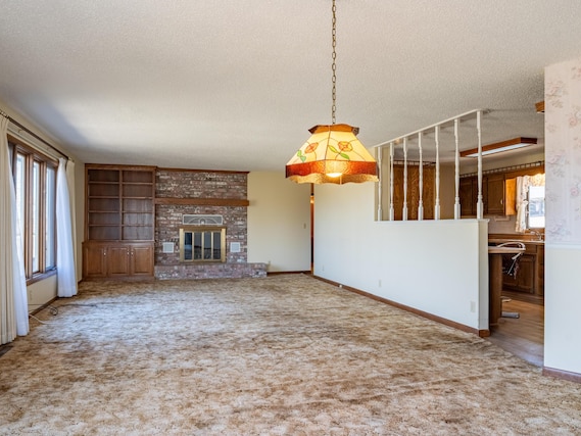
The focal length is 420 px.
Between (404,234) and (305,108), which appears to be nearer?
(305,108)

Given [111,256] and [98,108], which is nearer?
[98,108]

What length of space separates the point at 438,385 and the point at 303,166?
188cm

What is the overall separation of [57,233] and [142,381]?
4184 mm

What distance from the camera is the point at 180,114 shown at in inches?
189

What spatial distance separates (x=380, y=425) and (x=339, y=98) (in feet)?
9.73

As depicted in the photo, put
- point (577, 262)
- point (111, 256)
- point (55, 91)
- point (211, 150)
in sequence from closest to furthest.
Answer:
1. point (577, 262)
2. point (55, 91)
3. point (211, 150)
4. point (111, 256)

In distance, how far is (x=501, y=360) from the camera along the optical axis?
12.0 ft

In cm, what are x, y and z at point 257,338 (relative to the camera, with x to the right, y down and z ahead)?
(-34, 124, 430)

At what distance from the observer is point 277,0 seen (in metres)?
2.36

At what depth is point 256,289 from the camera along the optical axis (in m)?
7.64

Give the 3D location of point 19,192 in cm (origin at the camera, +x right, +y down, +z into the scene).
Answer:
(-341, -32, 523)

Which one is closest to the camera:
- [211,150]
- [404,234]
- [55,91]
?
[55,91]

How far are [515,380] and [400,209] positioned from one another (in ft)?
13.4

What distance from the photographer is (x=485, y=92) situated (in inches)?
160

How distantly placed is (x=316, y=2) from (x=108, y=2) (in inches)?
46.1

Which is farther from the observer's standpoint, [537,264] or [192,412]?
[537,264]

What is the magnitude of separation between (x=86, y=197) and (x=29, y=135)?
396cm

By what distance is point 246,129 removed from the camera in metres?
5.54

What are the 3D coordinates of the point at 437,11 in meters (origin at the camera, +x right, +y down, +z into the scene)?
(0.87, -1.22, 2.49)

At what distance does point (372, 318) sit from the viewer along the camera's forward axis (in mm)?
5302

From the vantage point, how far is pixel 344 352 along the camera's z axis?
3.83 m

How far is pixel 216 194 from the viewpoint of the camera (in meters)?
9.75
